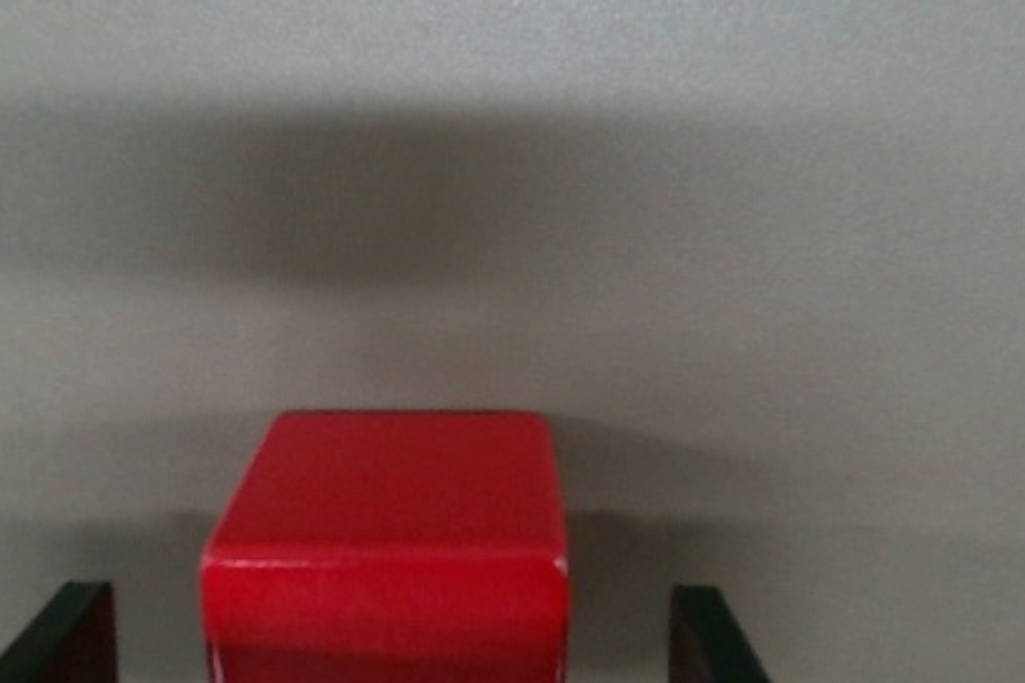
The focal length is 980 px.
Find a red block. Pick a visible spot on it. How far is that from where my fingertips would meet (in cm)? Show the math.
Where the fingertips would meet: at (393, 609), depth ≈ 16.4 cm
Red block: at (383, 563), depth ≈ 12.9 cm
Forward = object depth − fingertip depth = 12.9 − 16.4 = -3.5 cm
Right of the fingertips ≈ 0.1 cm
Down from the fingertips ≈ -2.0 cm
Distance = √(forward² + right² + down²) = √((-3.5)² + 0.1² + (-2.0)²) = 4.0 cm
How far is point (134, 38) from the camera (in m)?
0.160
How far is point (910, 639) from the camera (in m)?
0.185
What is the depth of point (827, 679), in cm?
18.7
